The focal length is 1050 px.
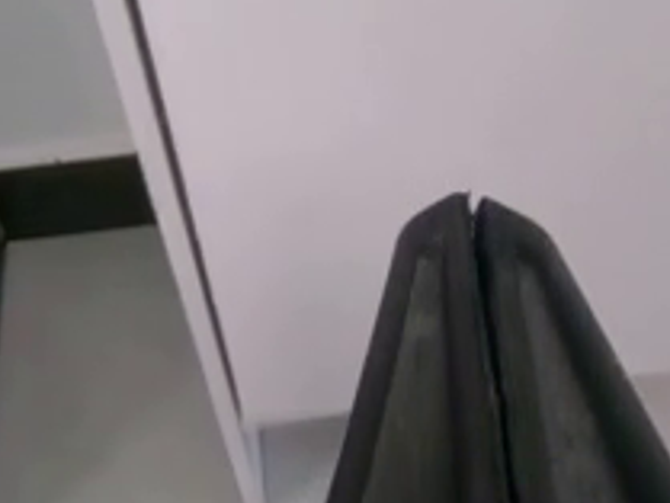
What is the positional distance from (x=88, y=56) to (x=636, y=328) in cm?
37.7

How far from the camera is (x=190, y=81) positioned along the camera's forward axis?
1.128ft

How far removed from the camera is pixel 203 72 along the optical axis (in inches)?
13.46

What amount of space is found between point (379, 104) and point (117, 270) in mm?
431

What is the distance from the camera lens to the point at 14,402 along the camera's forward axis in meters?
0.69

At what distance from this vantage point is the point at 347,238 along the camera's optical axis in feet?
1.36

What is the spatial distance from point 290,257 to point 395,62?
10.6cm

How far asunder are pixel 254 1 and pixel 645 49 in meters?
0.13

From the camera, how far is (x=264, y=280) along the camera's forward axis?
429 millimetres

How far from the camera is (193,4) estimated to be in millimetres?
320

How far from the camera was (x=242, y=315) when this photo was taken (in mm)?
447

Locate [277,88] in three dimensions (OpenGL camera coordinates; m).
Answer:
(-0.018, 0.054, -0.349)

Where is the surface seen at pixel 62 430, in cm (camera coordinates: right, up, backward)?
(-17.1, -11.5, -66.8)

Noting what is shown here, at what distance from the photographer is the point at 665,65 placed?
1.166ft

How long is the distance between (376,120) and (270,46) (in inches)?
1.95

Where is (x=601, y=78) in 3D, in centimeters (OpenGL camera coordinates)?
(9.2, 5.9, -35.7)

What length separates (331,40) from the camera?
0.33 m
